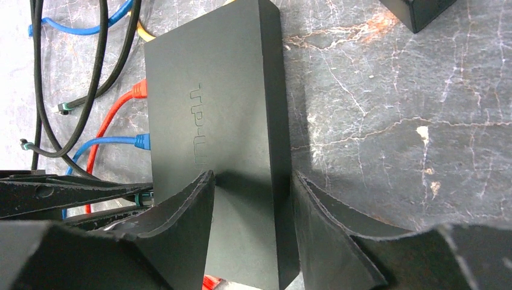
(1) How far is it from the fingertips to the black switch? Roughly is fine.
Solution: 11 centimeters
